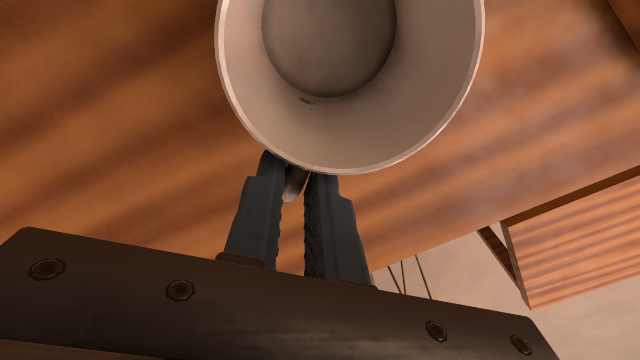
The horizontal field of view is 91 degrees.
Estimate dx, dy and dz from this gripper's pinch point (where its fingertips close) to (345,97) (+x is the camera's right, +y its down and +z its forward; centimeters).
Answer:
(2.8, -5.0, 5.2)

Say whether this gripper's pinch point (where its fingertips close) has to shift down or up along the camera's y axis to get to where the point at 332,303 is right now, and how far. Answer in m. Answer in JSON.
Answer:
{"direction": "down", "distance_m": 0.028}

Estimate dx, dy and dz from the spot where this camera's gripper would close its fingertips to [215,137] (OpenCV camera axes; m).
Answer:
(-0.063, -0.027, 0.073)

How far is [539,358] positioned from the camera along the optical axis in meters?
0.07

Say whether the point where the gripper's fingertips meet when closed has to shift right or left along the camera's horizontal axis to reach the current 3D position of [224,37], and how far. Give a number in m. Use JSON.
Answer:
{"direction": "left", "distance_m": 0.019}

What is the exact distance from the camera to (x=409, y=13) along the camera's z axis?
0.534 feet

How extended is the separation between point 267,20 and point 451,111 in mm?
123

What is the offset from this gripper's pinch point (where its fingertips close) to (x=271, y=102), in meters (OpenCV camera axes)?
(-0.012, -0.034, 0.000)

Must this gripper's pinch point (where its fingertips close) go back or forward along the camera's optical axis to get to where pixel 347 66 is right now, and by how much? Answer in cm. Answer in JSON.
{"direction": "forward", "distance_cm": 4.7}

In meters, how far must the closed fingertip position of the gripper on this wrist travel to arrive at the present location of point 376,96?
0.07

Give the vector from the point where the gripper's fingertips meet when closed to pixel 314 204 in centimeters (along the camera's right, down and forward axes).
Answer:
(1.0, 1.3, -3.2)

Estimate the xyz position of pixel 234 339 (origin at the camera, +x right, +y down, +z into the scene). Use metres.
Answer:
(-0.014, 0.026, 0.051)

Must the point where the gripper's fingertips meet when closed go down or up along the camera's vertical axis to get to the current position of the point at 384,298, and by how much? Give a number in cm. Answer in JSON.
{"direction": "down", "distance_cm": 2.9}

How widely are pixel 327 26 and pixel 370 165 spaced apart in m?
0.10

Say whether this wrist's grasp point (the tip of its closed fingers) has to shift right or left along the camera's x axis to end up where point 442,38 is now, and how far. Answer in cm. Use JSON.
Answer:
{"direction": "right", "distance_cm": 6.2}

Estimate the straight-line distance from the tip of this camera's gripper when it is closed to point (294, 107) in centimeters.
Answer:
4.2

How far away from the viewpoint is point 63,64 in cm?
19.6

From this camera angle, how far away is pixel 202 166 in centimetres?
23.6

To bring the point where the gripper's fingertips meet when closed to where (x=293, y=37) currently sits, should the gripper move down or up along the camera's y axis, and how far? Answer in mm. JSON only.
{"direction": "up", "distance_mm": 81}

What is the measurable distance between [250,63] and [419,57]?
0.08m
